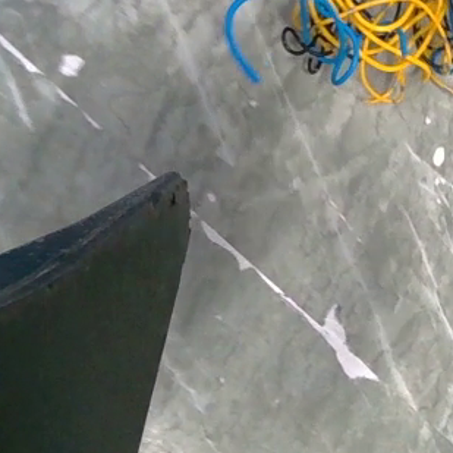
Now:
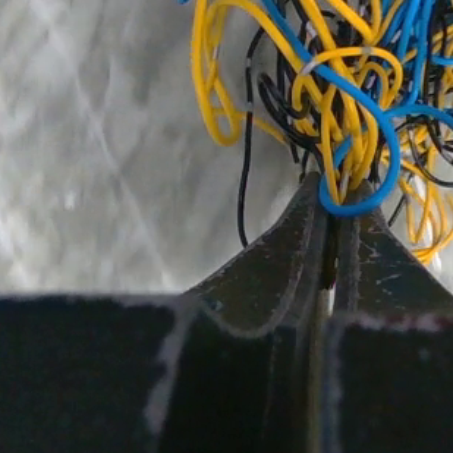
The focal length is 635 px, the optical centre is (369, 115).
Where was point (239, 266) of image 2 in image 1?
on the gripper
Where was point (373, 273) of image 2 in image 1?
on the gripper
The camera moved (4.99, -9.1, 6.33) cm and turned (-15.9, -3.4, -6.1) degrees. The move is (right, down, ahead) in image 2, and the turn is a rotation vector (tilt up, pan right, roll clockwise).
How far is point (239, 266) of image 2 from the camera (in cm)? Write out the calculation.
Match in image 1: it moves with the camera, so can't triangulate
Depth ≈ 9.2 cm
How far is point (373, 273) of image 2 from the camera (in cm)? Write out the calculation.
Match in image 1: it moves with the camera, so can't triangulate
Depth ≈ 8.8 cm
